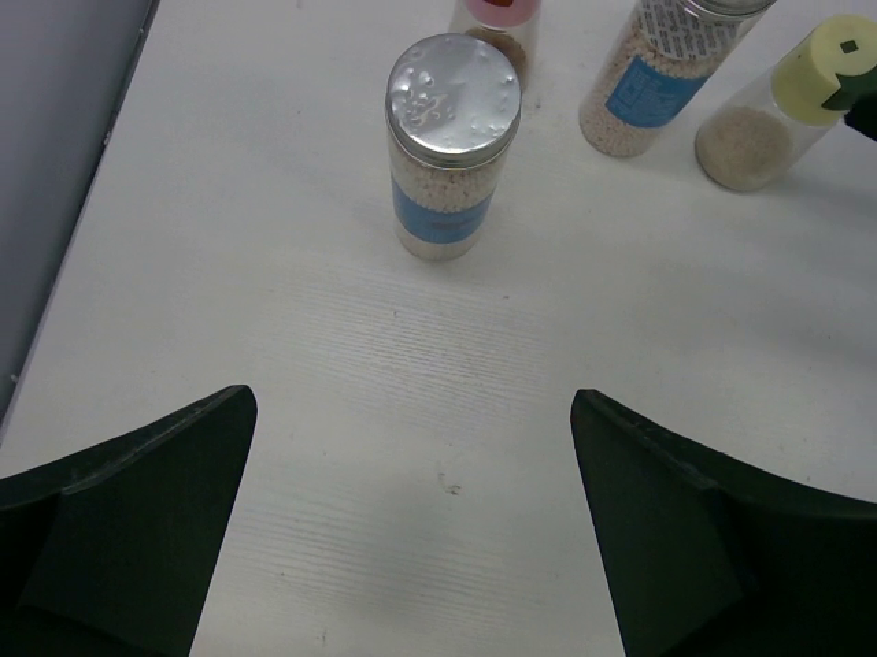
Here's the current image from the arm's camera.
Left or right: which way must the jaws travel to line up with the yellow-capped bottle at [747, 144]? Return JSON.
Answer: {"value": "right"}
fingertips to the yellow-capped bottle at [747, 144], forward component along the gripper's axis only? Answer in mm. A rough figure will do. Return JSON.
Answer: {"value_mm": 228}
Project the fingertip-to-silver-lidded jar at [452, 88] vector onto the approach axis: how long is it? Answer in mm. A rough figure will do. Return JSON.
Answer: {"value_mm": 136}
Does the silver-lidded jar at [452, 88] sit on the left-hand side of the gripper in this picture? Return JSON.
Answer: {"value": false}
